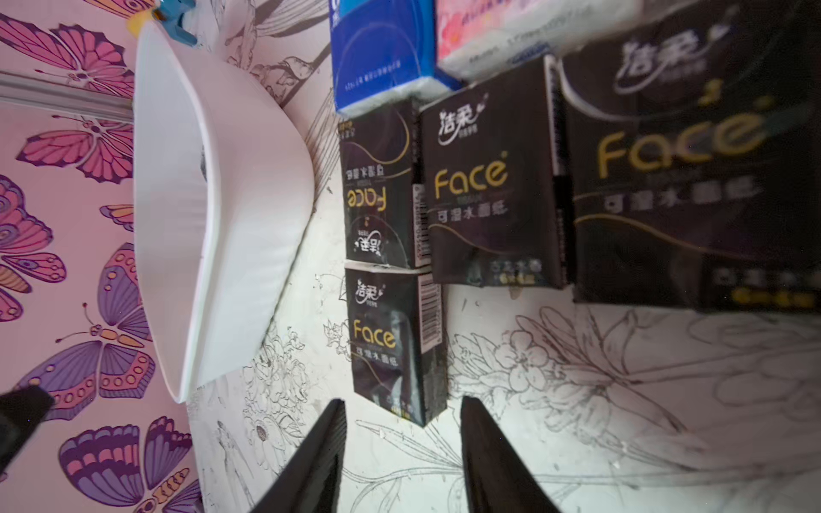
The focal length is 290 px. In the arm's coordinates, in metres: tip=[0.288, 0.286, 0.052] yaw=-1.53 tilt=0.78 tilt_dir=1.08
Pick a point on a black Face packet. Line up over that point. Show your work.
Black Face packet: at (394, 298)
Spot straight below the gripper: (470, 364)
Error right in the image ≈ -0.024 m
Error up in the image ≈ 0.029 m
Image right, in the arm's axes = (cos(yaw), sin(yaw)) = (cos(-1.53), sin(-1.53)) = (0.041, -0.999)
Image up, in the arm's axes = (-sin(yaw), cos(yaw)) = (0.999, 0.041)
Move = error right · image right + error up · image up = -0.024 · (0.041, -0.999) + 0.029 · (0.999, 0.041) = (0.028, 0.025) m
Goal = tip + move = (0.288, 0.286) + (0.028, 0.025) = (0.316, 0.311) m
Distance to move = √(0.028² + 0.025²) = 0.038 m
Lined up before moving (within 0.02 m)? 0.038 ≥ 0.02, so no
